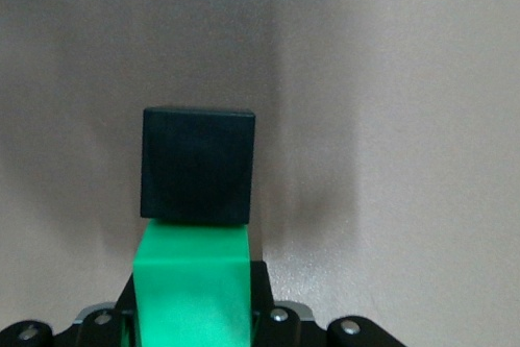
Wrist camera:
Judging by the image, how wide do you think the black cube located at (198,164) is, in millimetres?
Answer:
~36 mm
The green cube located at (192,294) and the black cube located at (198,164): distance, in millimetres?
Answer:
~40 mm
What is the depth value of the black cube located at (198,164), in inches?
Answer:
~5 in
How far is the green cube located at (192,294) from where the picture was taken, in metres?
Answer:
~0.12 m
